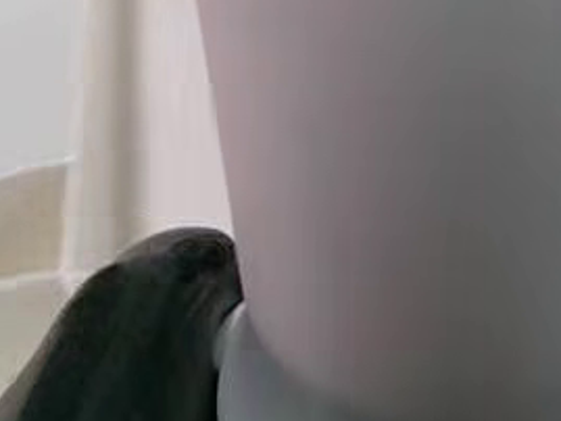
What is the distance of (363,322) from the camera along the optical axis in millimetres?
57

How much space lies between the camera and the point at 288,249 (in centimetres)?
5.8

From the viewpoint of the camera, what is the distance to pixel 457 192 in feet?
0.170

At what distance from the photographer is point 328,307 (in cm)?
5.8

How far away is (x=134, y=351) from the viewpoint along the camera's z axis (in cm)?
6.9

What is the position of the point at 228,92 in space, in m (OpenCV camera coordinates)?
(-0.003, -0.008, 0.057)

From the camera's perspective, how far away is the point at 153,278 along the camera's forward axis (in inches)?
3.06

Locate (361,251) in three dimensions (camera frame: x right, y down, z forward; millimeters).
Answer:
(5, 3, 54)

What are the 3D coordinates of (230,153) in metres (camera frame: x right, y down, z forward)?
(-0.003, -0.004, 0.059)

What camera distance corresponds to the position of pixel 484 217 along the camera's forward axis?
0.052 meters

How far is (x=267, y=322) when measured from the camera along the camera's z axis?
6.4 cm

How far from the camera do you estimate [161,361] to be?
0.068 meters

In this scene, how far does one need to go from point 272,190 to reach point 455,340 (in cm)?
1.6

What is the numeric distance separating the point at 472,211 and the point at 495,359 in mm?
11
